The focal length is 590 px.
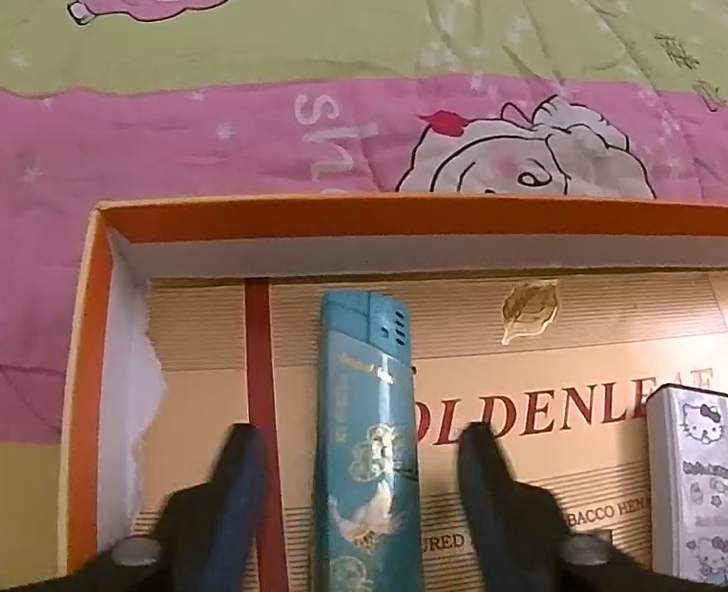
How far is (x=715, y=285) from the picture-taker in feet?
0.569

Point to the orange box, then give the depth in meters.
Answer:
(496, 224), 0.145 meters

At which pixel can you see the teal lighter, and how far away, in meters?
[367,480], 0.117 meters

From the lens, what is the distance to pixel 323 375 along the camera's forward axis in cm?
13.1

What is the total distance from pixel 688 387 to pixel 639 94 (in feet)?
0.473

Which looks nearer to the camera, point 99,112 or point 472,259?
point 472,259

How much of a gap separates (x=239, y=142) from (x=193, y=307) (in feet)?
0.202

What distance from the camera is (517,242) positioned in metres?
0.152

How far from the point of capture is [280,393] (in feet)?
0.457

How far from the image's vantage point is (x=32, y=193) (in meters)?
0.160

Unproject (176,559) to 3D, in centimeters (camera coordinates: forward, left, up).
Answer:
(7.8, 2.8, -3.9)

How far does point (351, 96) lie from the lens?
19.6 cm

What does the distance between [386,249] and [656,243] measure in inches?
3.28

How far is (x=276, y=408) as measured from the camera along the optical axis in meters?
0.137

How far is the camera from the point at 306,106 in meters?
0.191

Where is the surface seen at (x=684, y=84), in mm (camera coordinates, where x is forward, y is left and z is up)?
(238, -154, 101)

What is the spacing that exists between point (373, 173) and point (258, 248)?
5.4cm

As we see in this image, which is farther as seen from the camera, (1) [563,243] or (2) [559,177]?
(2) [559,177]

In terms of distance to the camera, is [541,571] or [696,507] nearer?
[541,571]

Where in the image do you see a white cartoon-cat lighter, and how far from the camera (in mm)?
[696,485], 123 mm
